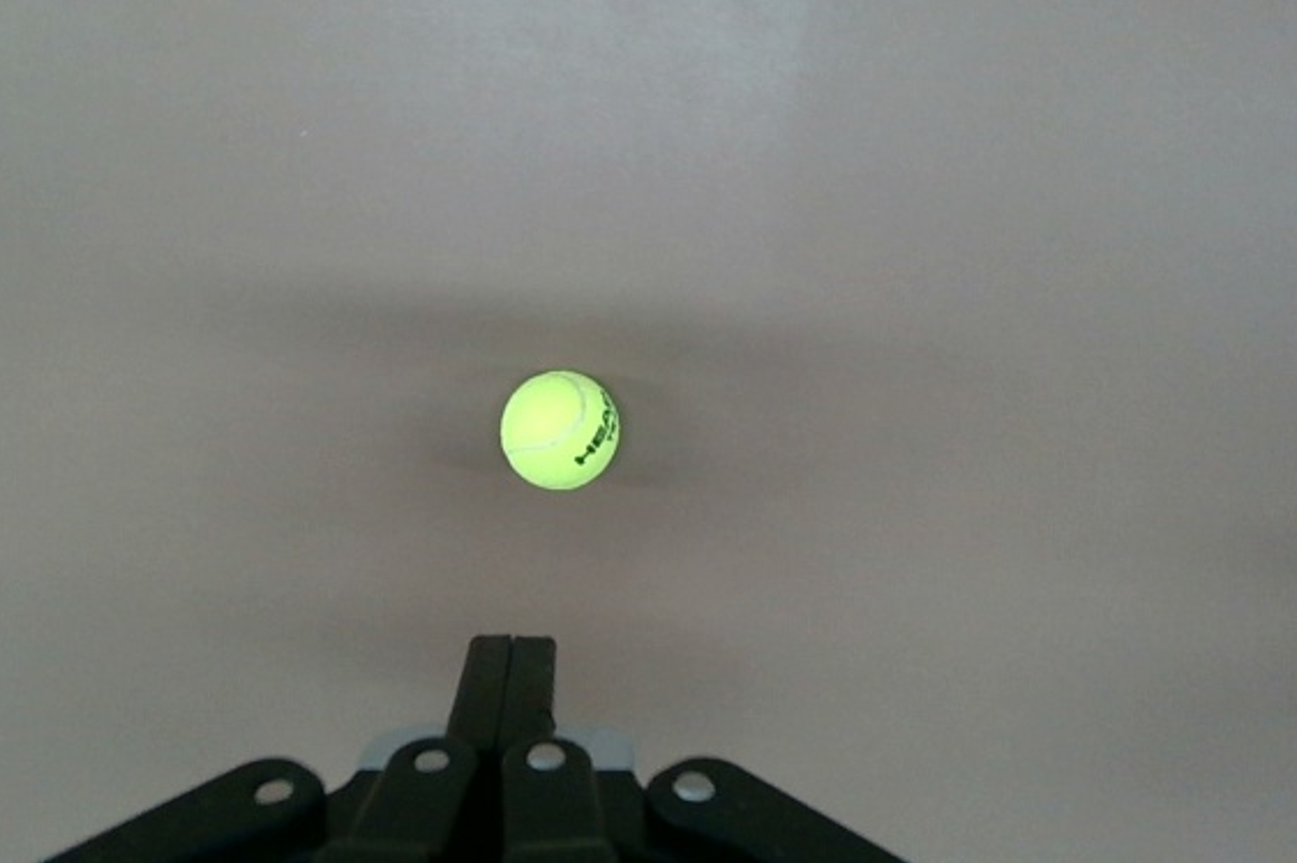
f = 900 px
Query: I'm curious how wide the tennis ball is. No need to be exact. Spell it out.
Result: Six centimetres.
